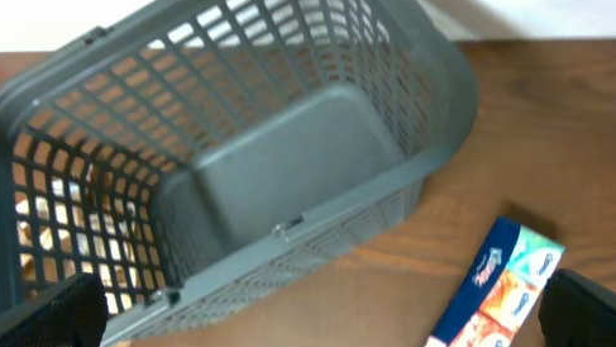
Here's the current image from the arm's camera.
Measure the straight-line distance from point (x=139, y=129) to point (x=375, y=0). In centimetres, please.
The distance is about 34.4 cm.
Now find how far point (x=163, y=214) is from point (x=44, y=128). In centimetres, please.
Roughly 20.0 cm in a straight line.
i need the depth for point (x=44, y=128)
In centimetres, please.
Point (x=44, y=128) sits about 46.7 cm away.
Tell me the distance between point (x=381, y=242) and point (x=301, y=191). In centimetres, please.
Approximately 12.6 cm.
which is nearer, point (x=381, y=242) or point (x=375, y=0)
Point (x=375, y=0), by the look of it.
